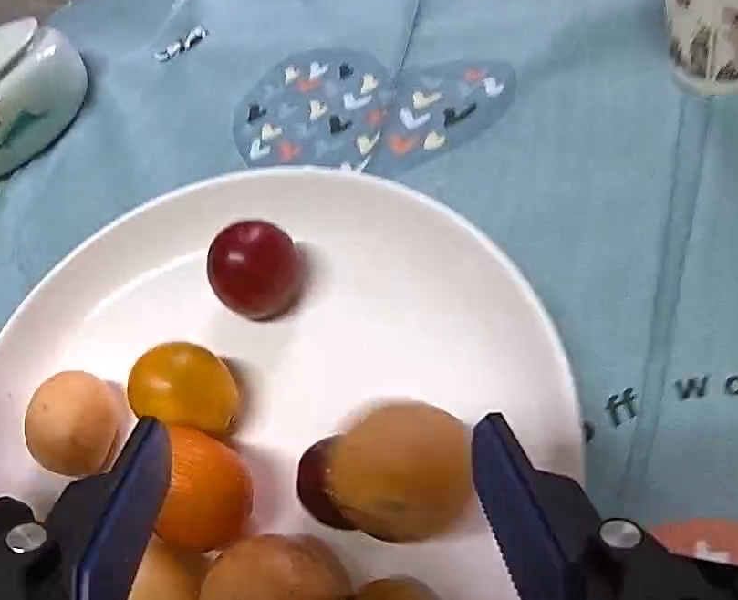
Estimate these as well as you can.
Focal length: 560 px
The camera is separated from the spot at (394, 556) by 17.0 centimeters.
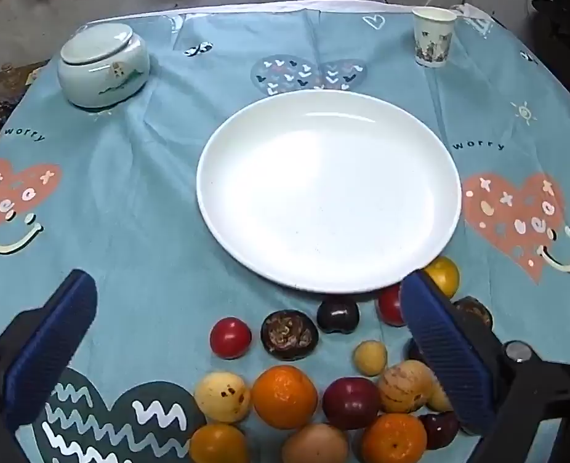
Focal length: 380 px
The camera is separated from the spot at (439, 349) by 9.3 centimeters.
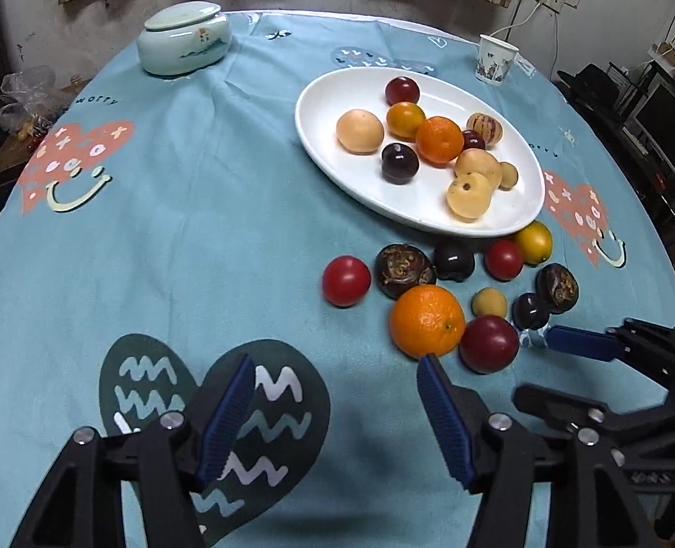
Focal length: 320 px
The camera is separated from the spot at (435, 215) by 25.1 centimeters.
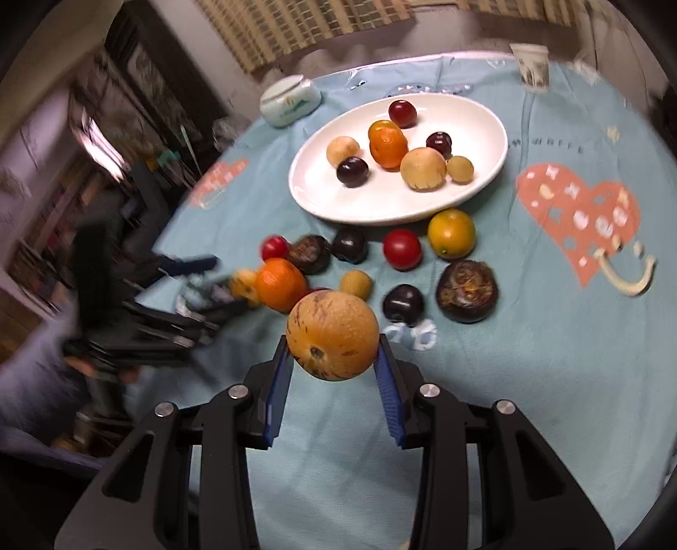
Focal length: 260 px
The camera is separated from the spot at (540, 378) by 12.1 centimeters.
